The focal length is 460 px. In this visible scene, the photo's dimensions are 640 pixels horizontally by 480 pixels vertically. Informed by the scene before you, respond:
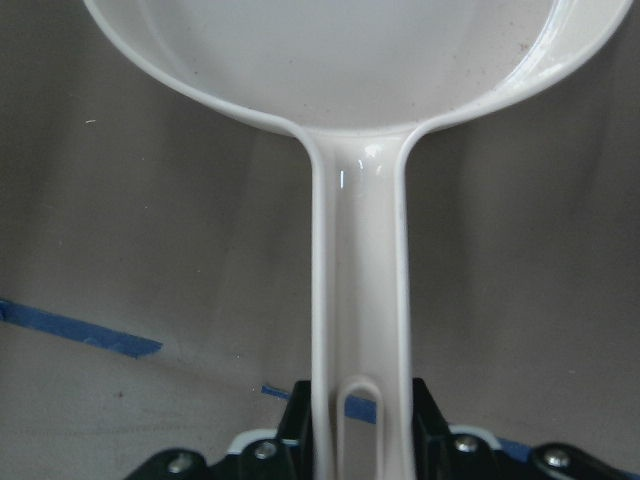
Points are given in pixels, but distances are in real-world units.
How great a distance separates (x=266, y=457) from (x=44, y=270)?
170mm

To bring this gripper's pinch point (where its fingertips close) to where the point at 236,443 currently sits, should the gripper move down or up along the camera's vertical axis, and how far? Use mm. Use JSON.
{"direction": "down", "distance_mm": 35}

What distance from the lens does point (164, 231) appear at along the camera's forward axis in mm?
220

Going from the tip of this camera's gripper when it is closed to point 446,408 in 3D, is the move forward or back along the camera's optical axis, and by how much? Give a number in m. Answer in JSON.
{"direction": "forward", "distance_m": 0.054}

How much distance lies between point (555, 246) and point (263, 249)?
0.442 feet

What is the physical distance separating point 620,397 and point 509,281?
73 mm

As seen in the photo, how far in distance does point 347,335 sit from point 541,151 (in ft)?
0.441

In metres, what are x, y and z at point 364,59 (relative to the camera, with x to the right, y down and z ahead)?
(0.020, -0.082, 0.210)

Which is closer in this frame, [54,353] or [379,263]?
[379,263]

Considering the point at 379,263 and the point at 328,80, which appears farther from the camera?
the point at 328,80

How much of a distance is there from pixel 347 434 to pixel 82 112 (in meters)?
0.198

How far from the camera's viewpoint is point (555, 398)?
0.698 feet

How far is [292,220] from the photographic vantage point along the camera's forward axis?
21.8 cm

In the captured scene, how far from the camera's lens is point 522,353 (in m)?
0.213

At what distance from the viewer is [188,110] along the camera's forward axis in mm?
220

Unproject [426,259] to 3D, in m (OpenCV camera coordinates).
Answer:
(0.049, 0.008, 0.215)

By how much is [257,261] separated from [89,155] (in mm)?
95

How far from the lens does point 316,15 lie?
21.1 cm

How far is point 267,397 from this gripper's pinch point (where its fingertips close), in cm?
7.0

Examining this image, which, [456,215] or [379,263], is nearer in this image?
[379,263]

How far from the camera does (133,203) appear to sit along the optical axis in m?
0.221

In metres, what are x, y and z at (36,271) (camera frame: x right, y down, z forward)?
(-0.137, 0.014, 0.222)

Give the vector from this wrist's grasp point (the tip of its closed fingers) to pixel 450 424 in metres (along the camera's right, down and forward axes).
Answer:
(0.048, 0.027, 0.054)

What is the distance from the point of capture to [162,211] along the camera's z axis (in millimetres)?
220

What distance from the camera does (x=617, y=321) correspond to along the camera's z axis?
212 millimetres
